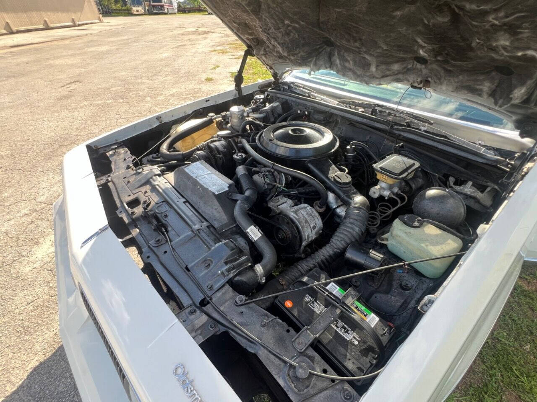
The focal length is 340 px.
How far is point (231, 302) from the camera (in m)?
0.908
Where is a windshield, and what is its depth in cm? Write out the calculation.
Position in the image: (408, 98)
Opposite edges: (290, 72), (511, 124)
Span in pixels = sqrt((511 - 290)^2 + (124 - 72)^2) = 227 px
Physical span ≈ 101.4 cm
Depth = focal length * physical span / span in pixels = 340 * 101.4 / 227 = 151.9 cm
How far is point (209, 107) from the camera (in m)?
1.918
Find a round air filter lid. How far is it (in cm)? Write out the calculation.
Position in the image: (298, 140)
Opposite edges: (257, 137), (339, 142)
Span in pixels = sqrt((339 - 257)^2 + (142 - 137)^2) = 82 px
Physical span ≈ 31.2 cm
Depth = focal length * physical span / span in pixels = 340 * 31.2 / 82 = 129.4 cm
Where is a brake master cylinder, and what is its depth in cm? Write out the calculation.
Position in the image: (392, 174)
Opposite edges: (369, 195), (409, 157)
Span in pixels = sqrt((409 - 369)^2 + (195 - 157)^2) = 55 px
Physical span ≈ 18.9 cm
Depth = focal length * physical span / span in pixels = 340 * 18.9 / 55 = 116.8 cm
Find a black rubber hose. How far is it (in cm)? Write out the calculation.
Position in the image: (254, 235)
Opposite edges: (245, 166), (255, 287)
Span in pixels = sqrt((255 - 245)^2 + (287 - 166)^2) = 121 px
Physical span ≈ 36.9 cm
Depth = focal length * physical span / span in pixels = 340 * 36.9 / 121 = 103.7 cm
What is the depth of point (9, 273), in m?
1.624
